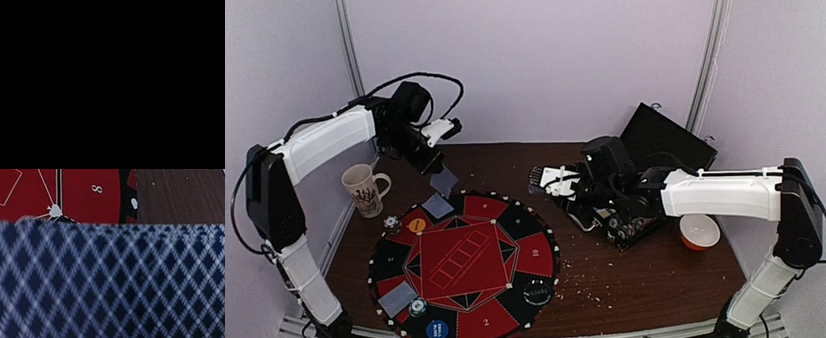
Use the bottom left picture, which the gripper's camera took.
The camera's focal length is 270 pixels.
Operator: Which is nearer in depth, the surface at [25, 183] or the surface at [128, 288]?
Robot: The surface at [128, 288].
Operator: the camera and the surface at [112, 207] less than 20 inches apart?
Robot: Yes.
Operator: I want to know how far the surface at [137, 299] is from the camera.
Robot: 2.1 inches.
Operator: which one is more distant the surface at [153, 216] or the surface at [181, 183]
Robot: The surface at [181, 183].
Operator: How far from the surface at [181, 183] is the surface at [112, 207]?
Robot: 6.0 inches.
Operator: What's the distance from my viewpoint to the surface at [182, 277]?
Robot: 2.2 inches.
